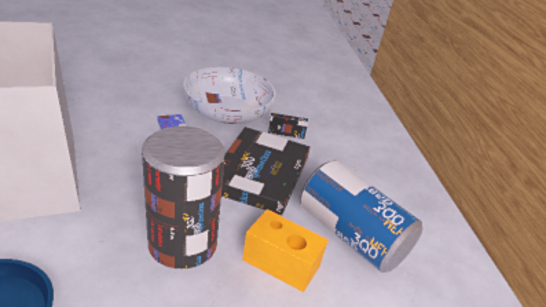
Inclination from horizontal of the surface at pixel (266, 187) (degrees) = 0
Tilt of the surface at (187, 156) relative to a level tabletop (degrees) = 0
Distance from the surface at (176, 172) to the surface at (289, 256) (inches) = 5.1
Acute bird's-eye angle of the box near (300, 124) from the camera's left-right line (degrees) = 3
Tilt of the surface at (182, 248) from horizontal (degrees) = 90
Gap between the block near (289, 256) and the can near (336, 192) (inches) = 1.2
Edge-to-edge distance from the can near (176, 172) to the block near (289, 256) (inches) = 1.1
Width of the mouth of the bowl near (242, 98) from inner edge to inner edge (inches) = 4.8
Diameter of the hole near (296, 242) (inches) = 0.8
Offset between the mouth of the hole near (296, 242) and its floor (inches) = 0.7
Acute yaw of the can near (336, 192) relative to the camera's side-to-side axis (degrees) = 48
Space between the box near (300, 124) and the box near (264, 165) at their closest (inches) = 1.1
